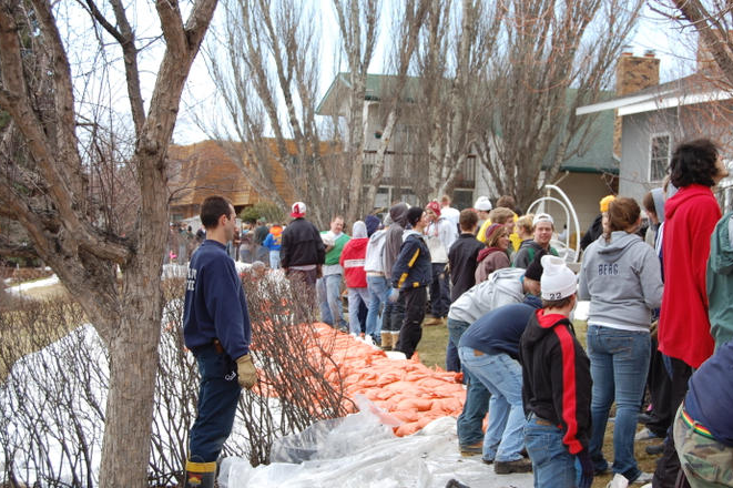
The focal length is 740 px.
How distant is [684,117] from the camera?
12.9m

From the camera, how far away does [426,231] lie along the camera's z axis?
11649 millimetres

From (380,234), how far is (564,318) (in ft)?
20.8

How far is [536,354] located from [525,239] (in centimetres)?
361

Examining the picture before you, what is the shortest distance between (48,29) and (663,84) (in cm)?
1345

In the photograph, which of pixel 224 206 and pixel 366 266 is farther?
pixel 366 266

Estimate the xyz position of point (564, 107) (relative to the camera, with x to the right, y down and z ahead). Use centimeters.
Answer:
(610, -421, 2283)

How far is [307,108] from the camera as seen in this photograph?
22233 millimetres

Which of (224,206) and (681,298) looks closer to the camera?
(681,298)

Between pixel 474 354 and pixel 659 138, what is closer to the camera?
pixel 474 354

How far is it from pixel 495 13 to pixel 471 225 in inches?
565

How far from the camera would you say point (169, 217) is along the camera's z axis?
4.30m

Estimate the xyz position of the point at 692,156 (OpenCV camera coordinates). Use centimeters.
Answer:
(178, -47, 406)

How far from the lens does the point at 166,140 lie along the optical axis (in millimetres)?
4081

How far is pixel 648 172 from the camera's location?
18063mm

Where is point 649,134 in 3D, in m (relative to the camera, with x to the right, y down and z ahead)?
(6.54, -2.53, 17.20)

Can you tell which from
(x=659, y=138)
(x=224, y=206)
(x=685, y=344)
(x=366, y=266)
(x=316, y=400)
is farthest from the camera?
(x=659, y=138)

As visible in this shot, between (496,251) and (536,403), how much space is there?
9.65 ft

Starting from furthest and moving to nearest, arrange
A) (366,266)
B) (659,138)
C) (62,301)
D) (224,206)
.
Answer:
(659,138), (366,266), (62,301), (224,206)

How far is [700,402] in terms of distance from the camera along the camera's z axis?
98.3 inches

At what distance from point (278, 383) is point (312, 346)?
75cm

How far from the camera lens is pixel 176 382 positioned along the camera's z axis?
583 centimetres

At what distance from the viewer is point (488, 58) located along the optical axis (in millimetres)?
21927
